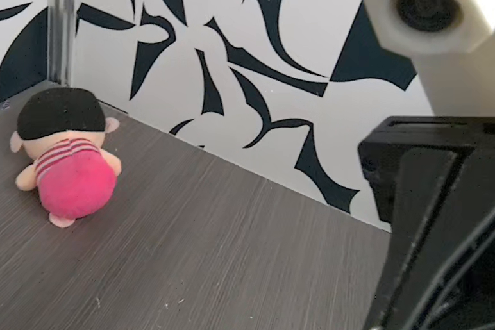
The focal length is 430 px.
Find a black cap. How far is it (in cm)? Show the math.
Position in the image: (64, 108)
Edge pixels: (18, 116), (100, 106)
Apparent span = sqrt((100 - 18)**2 + (116 - 106)**2) = 83 px
Physical span ~ 10.7 cm
Distance from the camera = focal length * physical span / apparent span = 430 * 10.7 / 83 = 55.4 cm
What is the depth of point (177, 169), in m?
0.667
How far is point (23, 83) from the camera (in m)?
0.761
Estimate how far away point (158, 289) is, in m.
0.485
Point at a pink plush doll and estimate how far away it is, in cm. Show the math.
Position in the image: (73, 172)
Edge pixels: (26, 190), (105, 116)
Apparent span = sqrt((105 - 26)**2 + (190 - 116)**2) = 108 px
Physical span ~ 13.7 cm
Distance from the camera = focal length * physical span / apparent span = 430 * 13.7 / 108 = 54.5 cm
